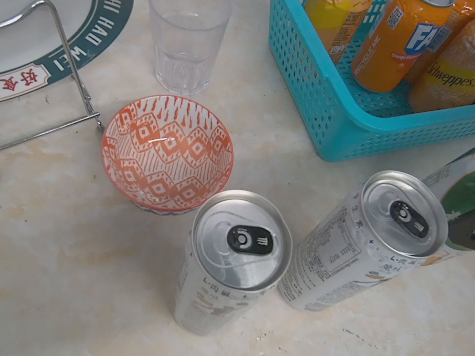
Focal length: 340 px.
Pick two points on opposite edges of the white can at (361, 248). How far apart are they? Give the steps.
Actual size ≈ 14.0 cm
Edge pixels: (293, 306), (431, 191)
Apparent size = sqrt((431 - 293)^2 + (306 - 191)^2) = 180 px
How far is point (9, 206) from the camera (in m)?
0.305
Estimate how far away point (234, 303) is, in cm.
17.7
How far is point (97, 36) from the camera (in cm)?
29.5
